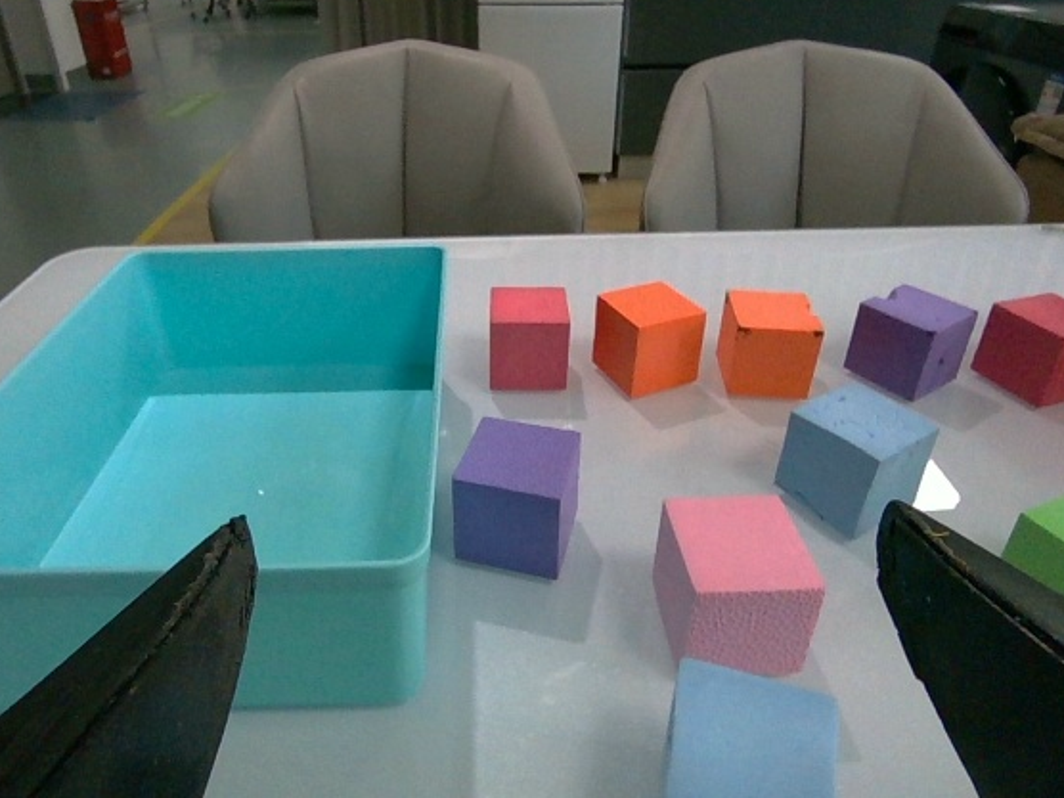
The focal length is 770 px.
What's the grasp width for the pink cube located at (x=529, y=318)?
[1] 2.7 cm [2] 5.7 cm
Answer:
2
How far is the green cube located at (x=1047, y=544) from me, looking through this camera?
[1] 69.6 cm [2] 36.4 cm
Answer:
2
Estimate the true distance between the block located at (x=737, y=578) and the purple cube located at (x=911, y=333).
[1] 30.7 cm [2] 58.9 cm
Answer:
1
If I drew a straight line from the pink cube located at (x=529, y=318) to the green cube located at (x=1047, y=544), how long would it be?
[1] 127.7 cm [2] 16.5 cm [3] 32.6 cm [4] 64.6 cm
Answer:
3
